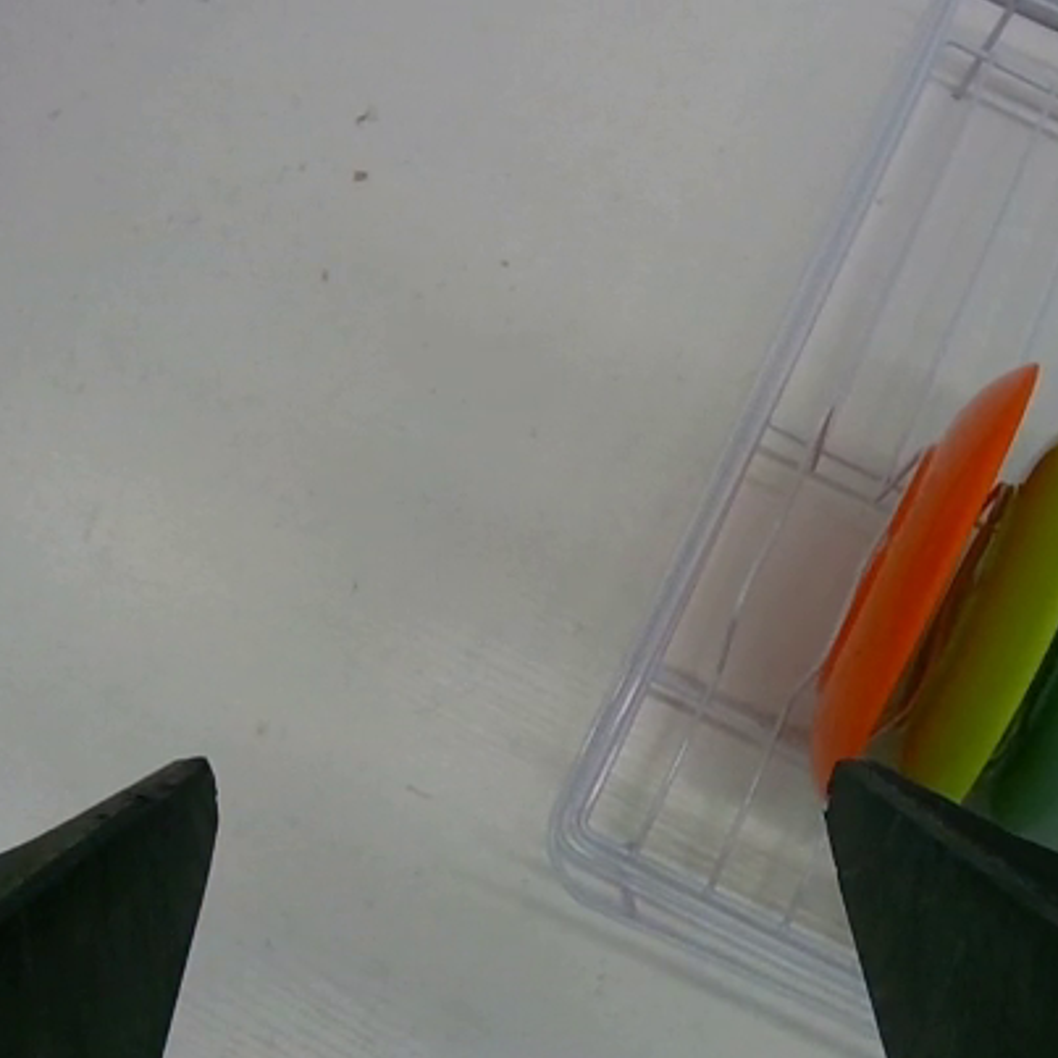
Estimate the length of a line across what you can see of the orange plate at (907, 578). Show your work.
Physical size: about 12.4 cm
Edge pixels: (814, 763), (1011, 370)
Size in the image = sqrt((1011 - 814)^2 + (763 - 370)^2) = 440 px
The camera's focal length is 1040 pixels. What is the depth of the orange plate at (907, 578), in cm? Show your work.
Distance = focal length * physical size / size in the image = 1040 * 12.4 / 440 = 29.3 cm
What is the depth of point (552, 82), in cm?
43.3
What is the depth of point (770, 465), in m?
0.410
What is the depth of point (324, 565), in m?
0.393
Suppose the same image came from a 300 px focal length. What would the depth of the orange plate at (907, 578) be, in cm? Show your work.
Distance = focal length * physical size / size in the image = 300 * 12.4 / 440 = 8.5 cm
